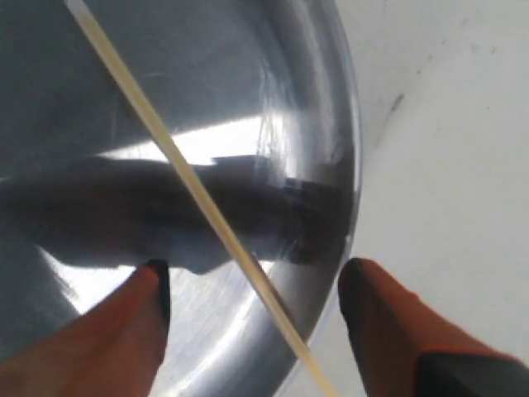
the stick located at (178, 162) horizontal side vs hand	left
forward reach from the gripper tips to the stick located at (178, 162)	3.0 cm
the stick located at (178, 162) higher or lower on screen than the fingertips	higher
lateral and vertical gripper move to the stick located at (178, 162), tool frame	left: 2.8 cm, up: 3.0 cm
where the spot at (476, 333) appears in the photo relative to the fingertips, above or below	below
